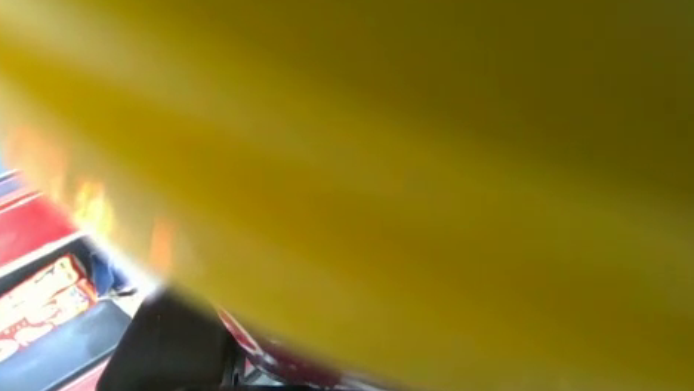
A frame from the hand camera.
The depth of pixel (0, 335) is 44.6 cm.
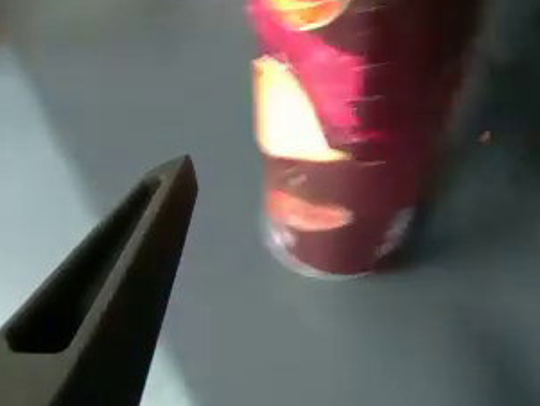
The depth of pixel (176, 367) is 24.7 cm.
